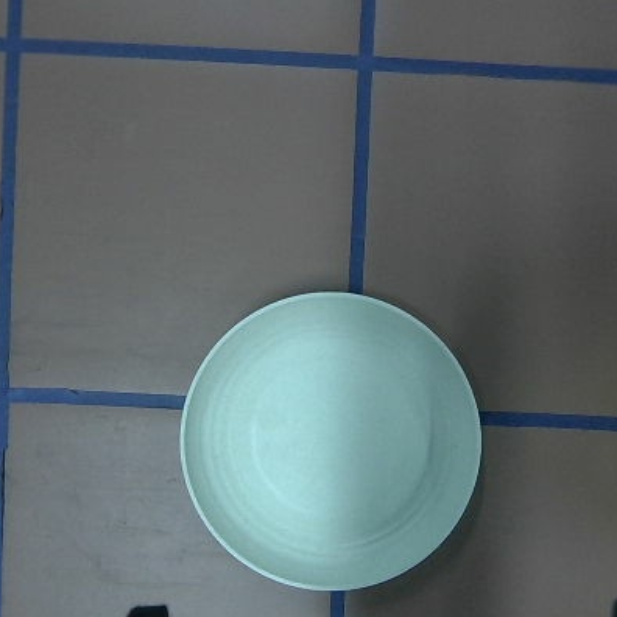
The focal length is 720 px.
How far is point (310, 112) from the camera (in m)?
0.50
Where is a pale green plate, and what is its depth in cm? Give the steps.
Position in the image: (331, 432)
Endpoints: (181, 441), (480, 441)
Size in pixels = 480 - 181 = 299 px
Physical size ≈ 20.0 cm
Depth = focal length * physical size / size in pixels = 720 * 20.0 / 299 = 48.2 cm
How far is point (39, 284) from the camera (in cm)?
50.1
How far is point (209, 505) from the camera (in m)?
0.49
